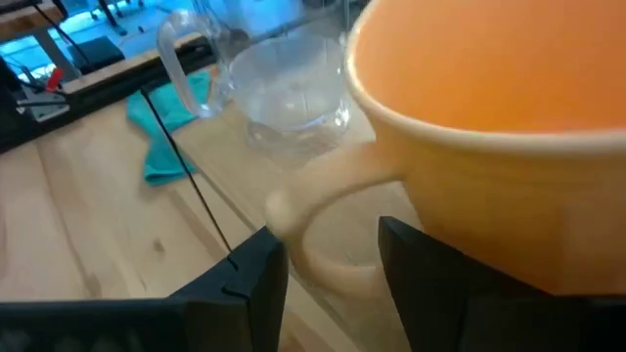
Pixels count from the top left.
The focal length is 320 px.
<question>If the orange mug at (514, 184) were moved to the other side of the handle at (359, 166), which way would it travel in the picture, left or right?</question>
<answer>Left</answer>
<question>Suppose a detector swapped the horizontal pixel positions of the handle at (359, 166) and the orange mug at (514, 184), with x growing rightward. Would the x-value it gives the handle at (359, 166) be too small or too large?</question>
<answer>Too large</answer>
